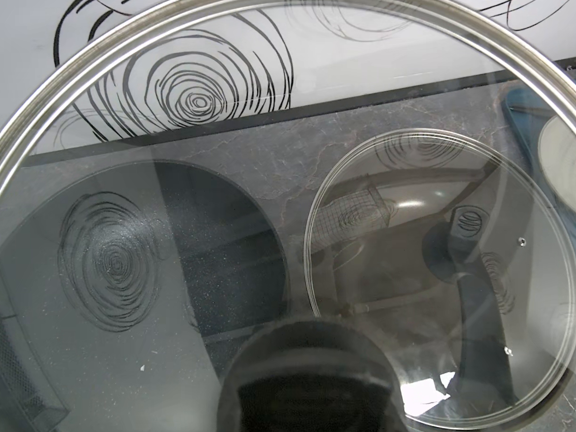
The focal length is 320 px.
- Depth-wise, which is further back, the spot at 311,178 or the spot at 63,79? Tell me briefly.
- The spot at 311,178 sits farther back.
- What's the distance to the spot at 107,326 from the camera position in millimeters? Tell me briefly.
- Close to 394 mm.
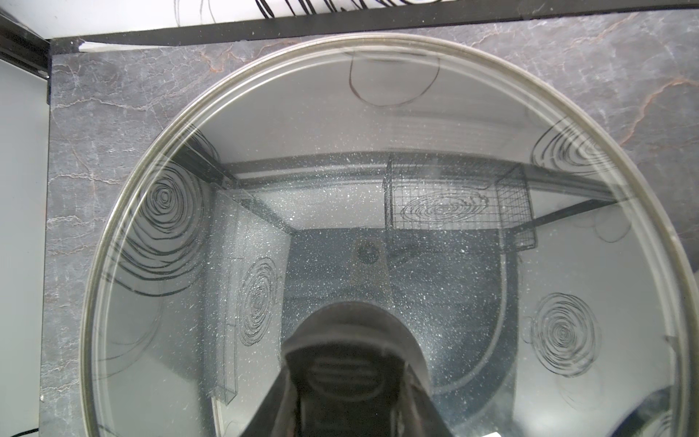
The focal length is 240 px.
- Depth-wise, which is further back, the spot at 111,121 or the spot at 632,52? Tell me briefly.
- The spot at 111,121 sits farther back.
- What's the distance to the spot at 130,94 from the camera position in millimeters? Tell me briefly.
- Close to 243 mm.
